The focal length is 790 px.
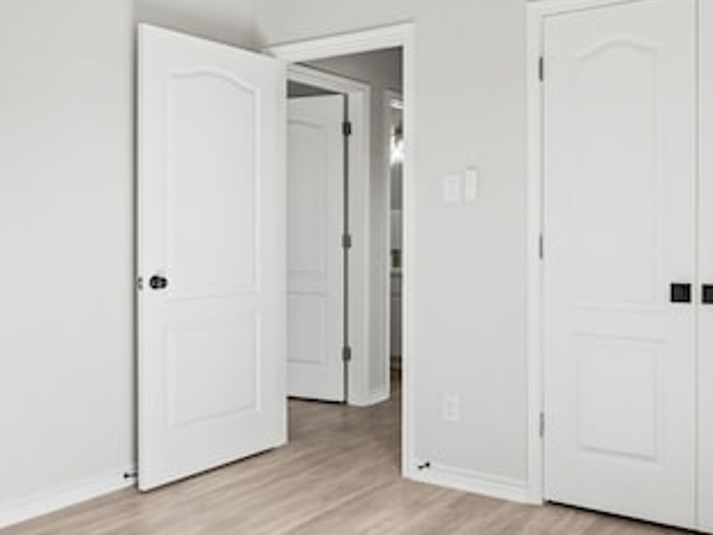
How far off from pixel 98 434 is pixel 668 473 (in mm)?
2467

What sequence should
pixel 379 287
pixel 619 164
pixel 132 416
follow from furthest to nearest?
pixel 379 287
pixel 132 416
pixel 619 164

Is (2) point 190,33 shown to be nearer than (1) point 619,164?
No

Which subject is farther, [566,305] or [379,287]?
[379,287]

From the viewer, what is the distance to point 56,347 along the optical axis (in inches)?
138

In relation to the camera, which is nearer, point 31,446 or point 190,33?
point 31,446

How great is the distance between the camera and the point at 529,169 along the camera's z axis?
3.44 m

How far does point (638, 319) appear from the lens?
3224mm

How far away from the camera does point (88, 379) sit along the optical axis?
3.64 metres

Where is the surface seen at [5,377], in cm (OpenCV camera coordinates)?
(-142, 44, 333)

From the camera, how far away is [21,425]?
3393 mm

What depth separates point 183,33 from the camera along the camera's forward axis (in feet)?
13.0

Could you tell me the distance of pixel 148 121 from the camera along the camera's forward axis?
3.67 m

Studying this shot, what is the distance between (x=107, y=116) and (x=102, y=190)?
0.34 metres

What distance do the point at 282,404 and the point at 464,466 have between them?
1169mm

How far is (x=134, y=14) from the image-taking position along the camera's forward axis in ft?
12.3

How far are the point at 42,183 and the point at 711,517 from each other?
3.03 m

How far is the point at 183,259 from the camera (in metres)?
3.85

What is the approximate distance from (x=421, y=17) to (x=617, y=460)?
2192mm

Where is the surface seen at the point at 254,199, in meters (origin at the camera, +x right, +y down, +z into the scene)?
(-0.53, -0.36, 4.17)

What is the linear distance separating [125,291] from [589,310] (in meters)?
2.11

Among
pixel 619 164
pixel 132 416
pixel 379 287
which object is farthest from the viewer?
pixel 379 287

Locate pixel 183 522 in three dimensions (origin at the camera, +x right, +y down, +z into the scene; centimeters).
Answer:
(-70, 103, 335)
